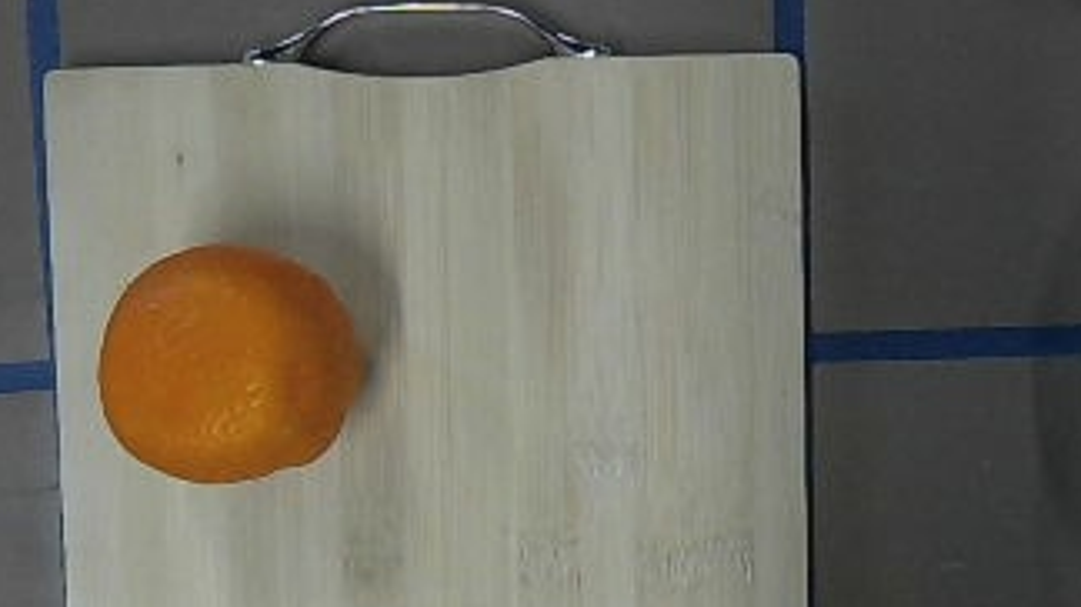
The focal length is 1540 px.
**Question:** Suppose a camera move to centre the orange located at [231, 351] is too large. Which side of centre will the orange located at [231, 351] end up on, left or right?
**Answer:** right

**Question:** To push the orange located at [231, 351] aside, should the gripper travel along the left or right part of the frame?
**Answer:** left

